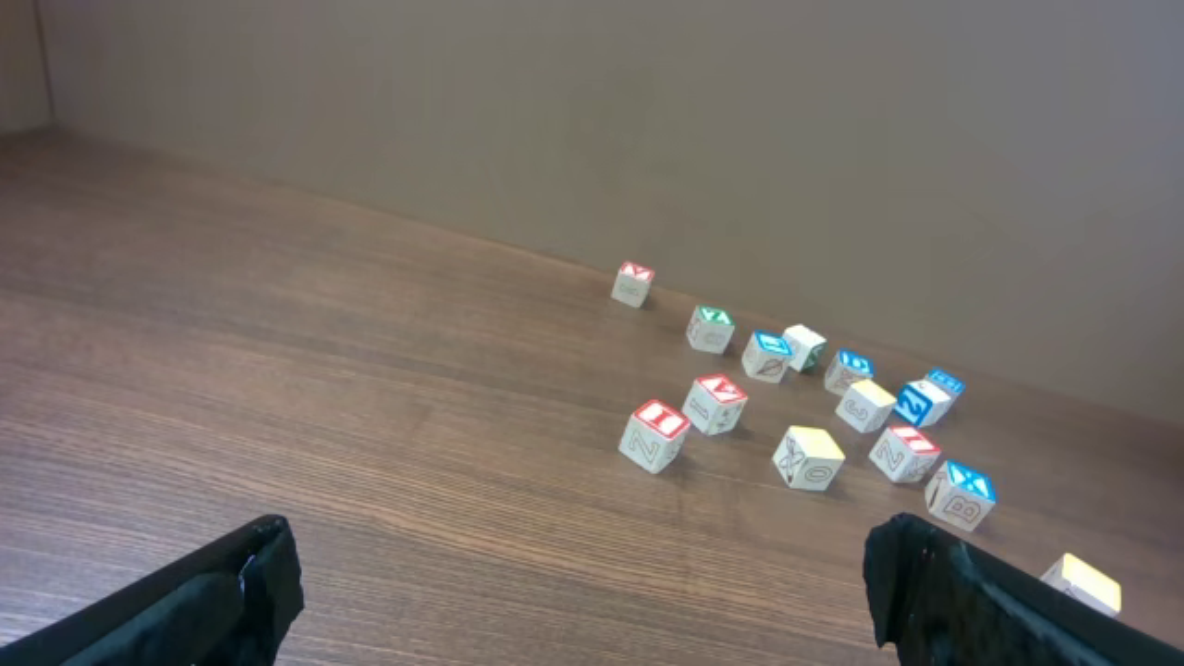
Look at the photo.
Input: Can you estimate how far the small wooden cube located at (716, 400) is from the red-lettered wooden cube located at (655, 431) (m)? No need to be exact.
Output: 0.07
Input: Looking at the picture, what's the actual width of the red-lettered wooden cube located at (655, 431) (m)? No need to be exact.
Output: 0.04
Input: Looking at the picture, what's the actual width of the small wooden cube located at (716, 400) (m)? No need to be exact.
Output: 0.04
